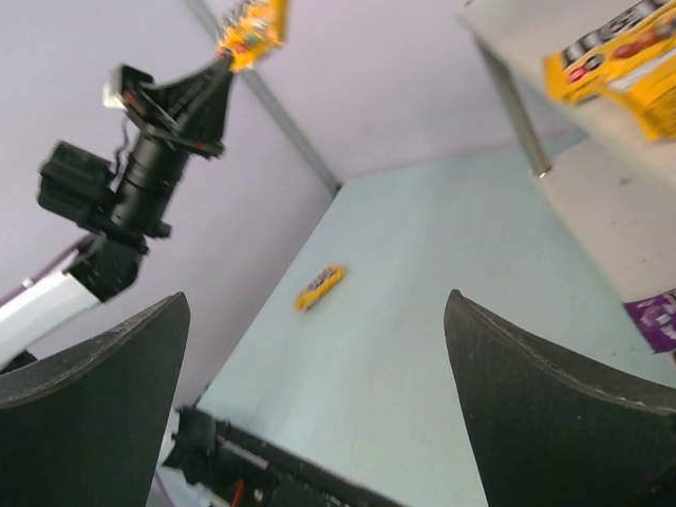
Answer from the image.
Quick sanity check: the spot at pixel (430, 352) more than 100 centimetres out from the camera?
nope
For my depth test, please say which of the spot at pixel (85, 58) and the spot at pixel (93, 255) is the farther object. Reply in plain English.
In terms of distance to the camera, between the spot at pixel (85, 58) and the spot at pixel (93, 255) the larger belongs to the spot at pixel (85, 58).
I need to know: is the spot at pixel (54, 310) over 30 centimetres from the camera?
yep
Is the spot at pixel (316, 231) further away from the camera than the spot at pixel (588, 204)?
yep
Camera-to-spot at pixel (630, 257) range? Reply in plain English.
The camera is separated from the spot at pixel (630, 257) by 53.4 centimetres.
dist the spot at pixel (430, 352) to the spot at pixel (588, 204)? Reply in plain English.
From the spot at pixel (430, 352) to the spot at pixel (588, 204) it is 30.0 centimetres.
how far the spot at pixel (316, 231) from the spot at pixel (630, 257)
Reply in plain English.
Measured point to point, the spot at pixel (316, 231) and the spot at pixel (630, 257) are 73.7 centimetres apart.
